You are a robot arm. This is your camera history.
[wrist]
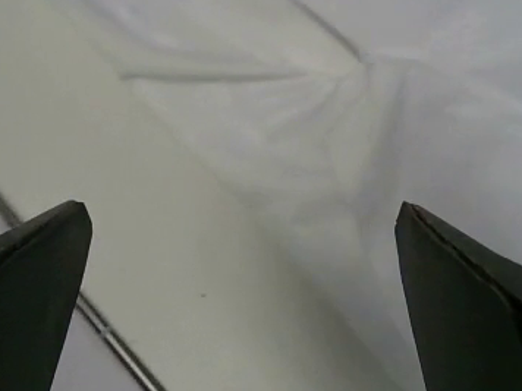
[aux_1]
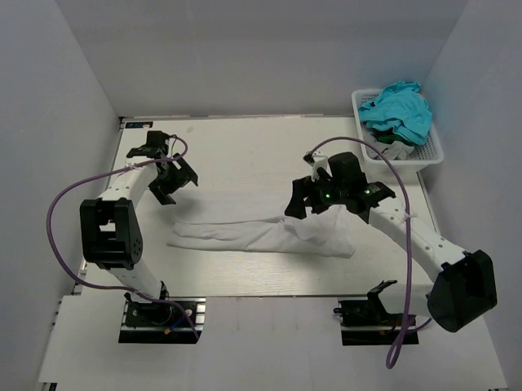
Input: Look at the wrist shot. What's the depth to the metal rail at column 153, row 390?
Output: 366 mm.
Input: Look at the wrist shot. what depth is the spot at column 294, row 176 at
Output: 305 mm.
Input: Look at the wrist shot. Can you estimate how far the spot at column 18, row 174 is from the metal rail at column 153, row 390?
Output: 171 mm.
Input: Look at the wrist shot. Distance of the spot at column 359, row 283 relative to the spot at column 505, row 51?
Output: 132 mm.
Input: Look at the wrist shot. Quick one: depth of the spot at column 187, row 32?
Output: 318 mm.
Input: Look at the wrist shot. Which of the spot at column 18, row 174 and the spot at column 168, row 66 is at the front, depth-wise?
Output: The spot at column 168, row 66.
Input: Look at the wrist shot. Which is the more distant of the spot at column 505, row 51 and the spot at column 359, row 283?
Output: The spot at column 359, row 283.
